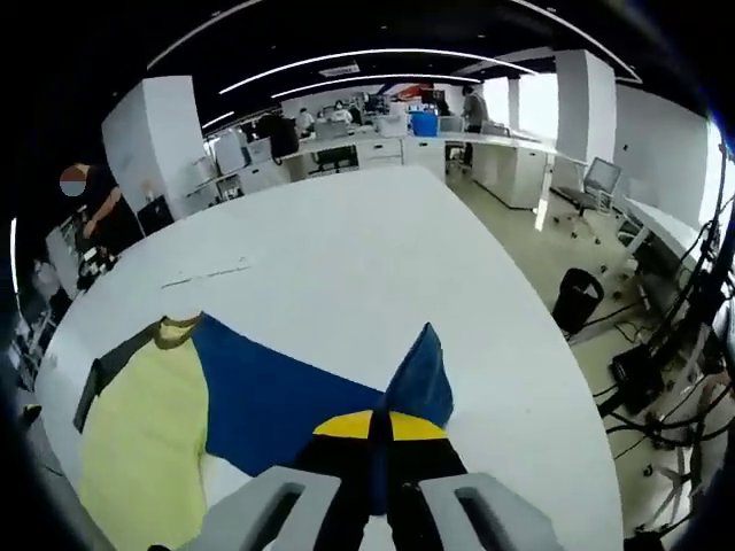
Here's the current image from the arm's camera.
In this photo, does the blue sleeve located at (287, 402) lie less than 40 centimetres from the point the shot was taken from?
yep

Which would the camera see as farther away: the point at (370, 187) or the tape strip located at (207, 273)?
point at (370, 187)

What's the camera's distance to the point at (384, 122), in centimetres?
178.0

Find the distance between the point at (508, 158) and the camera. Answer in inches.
79.3

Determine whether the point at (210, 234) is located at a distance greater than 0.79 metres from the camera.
nope

